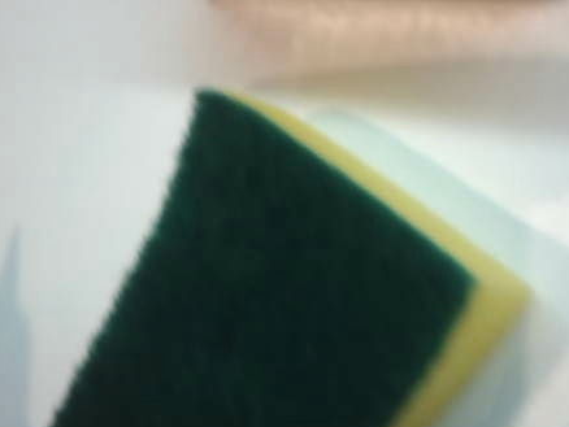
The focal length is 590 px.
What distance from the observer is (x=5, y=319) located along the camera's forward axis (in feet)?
0.742

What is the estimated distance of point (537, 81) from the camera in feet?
0.354

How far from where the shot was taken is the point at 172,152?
173mm

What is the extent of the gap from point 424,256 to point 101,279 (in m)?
0.128

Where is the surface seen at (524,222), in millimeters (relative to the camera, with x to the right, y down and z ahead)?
(44, 2, 107)

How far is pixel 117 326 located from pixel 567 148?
0.099m

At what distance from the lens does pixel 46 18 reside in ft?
0.744

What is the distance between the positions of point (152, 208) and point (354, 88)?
0.243 ft

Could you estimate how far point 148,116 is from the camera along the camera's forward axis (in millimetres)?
182

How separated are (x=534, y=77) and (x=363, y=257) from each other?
0.048m

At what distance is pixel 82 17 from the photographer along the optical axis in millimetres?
211

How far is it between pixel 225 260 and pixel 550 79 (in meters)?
0.069

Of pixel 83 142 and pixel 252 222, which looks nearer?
pixel 252 222

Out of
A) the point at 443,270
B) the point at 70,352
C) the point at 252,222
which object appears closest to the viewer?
the point at 443,270

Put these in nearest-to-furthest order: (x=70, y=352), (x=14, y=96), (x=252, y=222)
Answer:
(x=252, y=222)
(x=70, y=352)
(x=14, y=96)

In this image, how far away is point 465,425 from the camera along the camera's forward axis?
0.109 m

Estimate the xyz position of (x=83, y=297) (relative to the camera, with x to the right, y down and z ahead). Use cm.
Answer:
(-6.5, 2.8, 19.5)

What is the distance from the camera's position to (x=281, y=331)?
0.345ft

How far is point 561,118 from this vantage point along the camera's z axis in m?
0.104

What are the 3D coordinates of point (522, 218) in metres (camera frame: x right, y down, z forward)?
(0.044, 0.001, 0.107)

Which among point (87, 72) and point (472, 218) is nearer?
point (472, 218)

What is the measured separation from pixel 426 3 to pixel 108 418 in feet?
0.371
